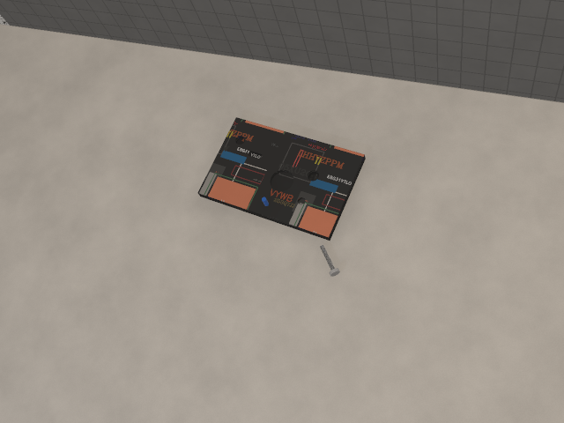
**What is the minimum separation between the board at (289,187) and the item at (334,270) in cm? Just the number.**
0.8

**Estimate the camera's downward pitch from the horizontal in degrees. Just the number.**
63

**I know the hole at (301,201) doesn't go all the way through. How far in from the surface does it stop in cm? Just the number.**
0.4

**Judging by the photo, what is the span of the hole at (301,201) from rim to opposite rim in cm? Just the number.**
0.8

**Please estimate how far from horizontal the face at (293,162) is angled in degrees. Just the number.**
0

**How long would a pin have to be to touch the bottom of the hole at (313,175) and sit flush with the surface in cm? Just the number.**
0.7

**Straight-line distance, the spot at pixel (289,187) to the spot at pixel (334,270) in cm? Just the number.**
10.0

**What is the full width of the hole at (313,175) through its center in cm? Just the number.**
1.1

